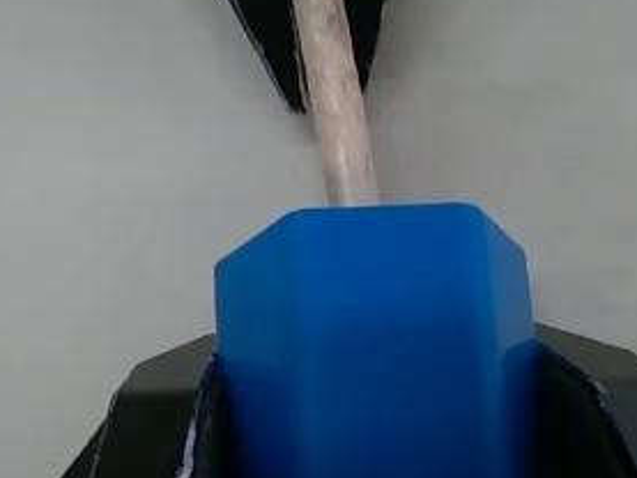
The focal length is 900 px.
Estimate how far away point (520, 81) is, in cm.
10.7
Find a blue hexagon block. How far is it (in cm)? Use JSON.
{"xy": [373, 322], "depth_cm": 7.8}
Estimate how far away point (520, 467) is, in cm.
7.7
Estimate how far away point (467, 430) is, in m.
0.07
